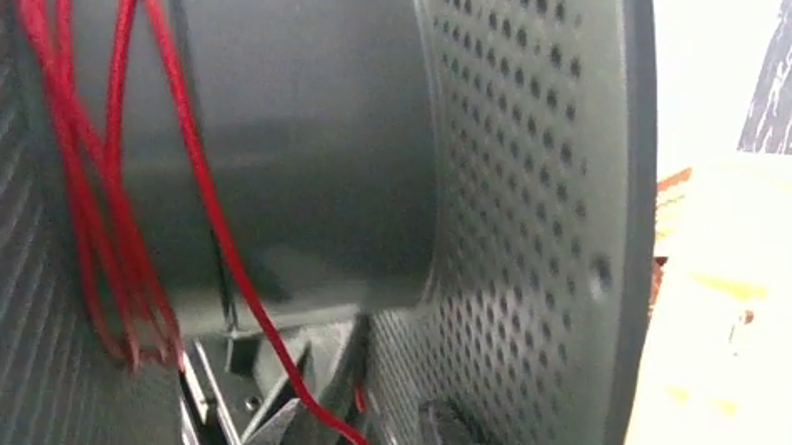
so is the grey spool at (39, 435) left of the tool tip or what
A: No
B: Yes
B: Yes
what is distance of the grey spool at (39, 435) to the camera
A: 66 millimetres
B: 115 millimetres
B: 115 millimetres
